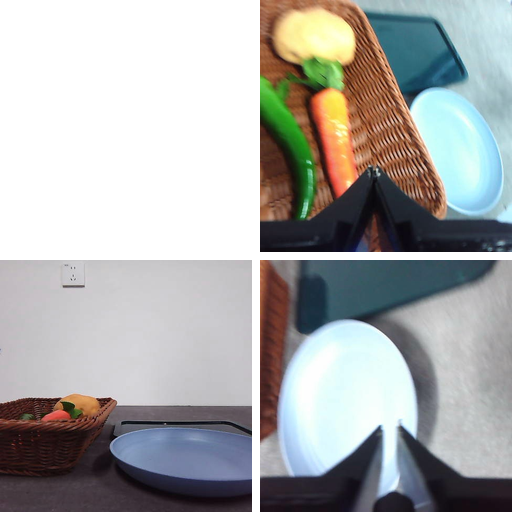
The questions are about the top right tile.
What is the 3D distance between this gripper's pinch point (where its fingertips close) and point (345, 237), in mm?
69

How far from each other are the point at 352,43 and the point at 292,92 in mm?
89

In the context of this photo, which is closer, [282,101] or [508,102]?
[282,101]

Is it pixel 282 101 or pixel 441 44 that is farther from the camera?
pixel 441 44

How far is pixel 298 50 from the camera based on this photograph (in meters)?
0.247

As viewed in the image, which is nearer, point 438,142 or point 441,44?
point 438,142

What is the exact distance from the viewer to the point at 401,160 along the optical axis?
0.282m

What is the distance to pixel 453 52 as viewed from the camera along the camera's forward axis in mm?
527

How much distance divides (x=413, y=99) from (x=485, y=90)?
23.0 cm

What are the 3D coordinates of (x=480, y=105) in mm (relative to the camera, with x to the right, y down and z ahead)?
(195, -43, 508)

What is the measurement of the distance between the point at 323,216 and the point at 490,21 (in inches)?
31.55

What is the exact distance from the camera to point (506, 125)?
0.534 m

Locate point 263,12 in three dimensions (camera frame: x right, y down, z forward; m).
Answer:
(-0.134, -0.125, 0.257)

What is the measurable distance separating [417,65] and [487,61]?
26.4 cm

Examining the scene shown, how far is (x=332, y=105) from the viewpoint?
0.247m

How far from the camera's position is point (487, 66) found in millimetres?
597

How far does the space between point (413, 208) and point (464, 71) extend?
1.588 ft

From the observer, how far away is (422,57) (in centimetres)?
45.7

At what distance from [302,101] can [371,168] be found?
175 millimetres

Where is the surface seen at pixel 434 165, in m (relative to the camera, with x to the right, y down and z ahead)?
(0.055, 0.045, 0.275)

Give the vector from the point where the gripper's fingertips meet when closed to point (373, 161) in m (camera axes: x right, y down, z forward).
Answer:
(-0.009, 0.016, 0.159)

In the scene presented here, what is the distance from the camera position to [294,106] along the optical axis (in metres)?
0.263

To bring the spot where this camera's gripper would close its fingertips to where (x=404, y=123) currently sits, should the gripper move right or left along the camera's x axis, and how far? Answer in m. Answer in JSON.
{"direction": "right", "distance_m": 0.029}

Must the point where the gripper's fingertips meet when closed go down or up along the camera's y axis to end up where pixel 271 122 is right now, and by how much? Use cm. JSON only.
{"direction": "up", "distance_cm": 3.1}

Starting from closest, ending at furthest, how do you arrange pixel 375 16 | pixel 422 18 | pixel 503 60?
pixel 375 16 < pixel 422 18 < pixel 503 60

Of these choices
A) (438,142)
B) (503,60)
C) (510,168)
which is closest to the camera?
(438,142)

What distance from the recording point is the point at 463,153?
1.353 feet
